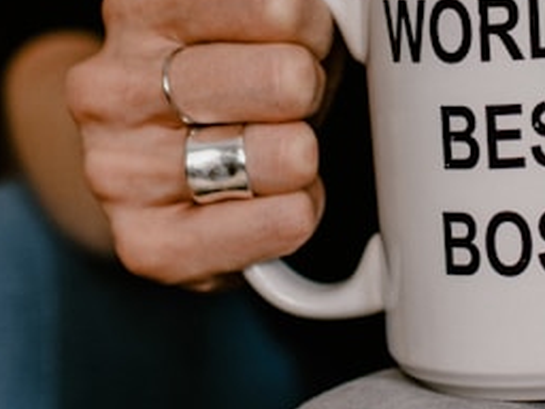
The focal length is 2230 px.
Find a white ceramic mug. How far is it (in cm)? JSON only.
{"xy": [531, 150], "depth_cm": 52.8}
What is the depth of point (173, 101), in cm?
58.0
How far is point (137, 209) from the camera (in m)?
0.60
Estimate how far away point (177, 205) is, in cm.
59.5
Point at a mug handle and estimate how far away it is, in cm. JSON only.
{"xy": [373, 254], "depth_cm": 56.3}
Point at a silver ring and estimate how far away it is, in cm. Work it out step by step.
Position in the image: (167, 88)
Edges: (169, 52), (186, 126)
Apparent span = √((186 - 169)² + (126 - 52)²) = 76 px
True span ≈ 2.0 cm
Depth = focal length × true span / apparent span = 2230 × 2.0 / 76 = 58.7 cm
